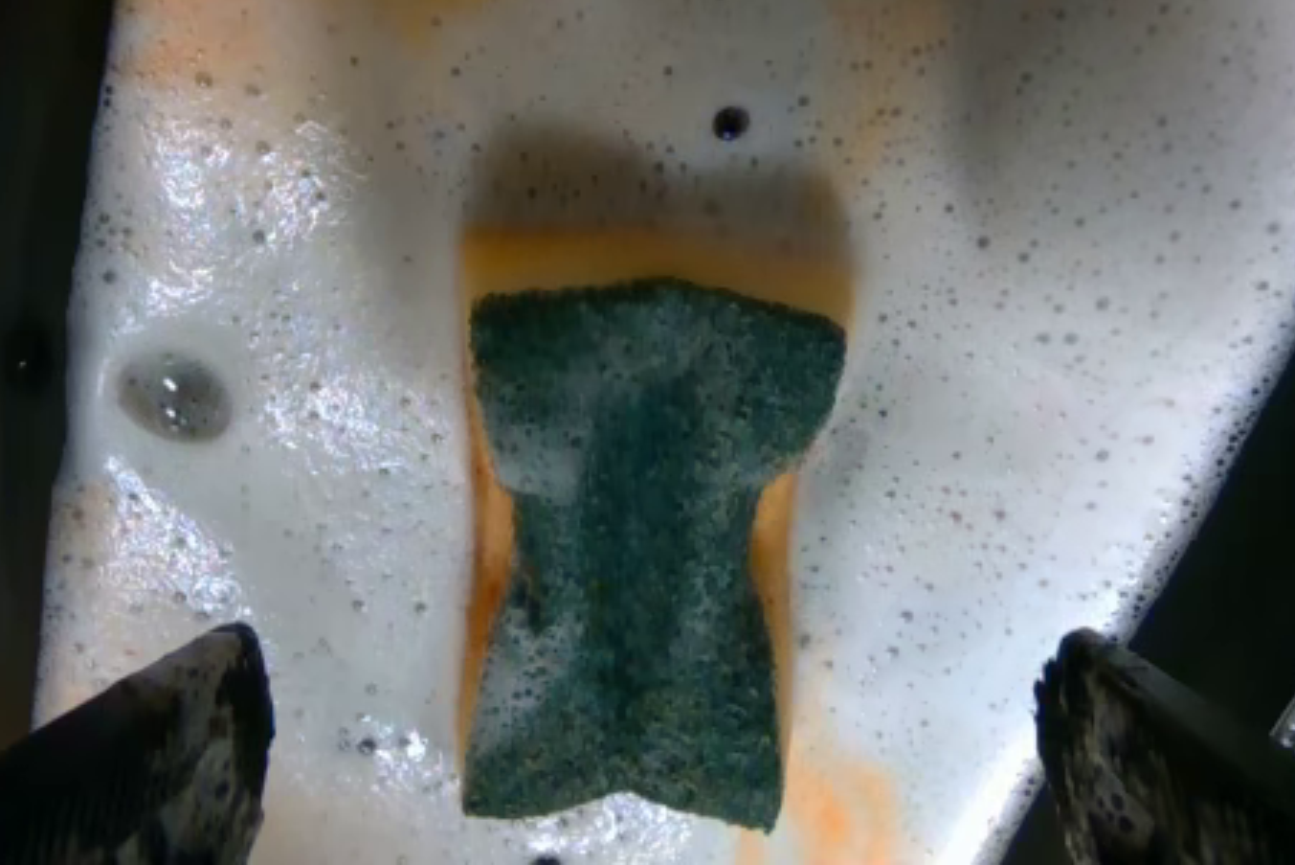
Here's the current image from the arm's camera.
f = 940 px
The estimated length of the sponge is 8.5cm.
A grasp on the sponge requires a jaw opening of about 5.0cm.
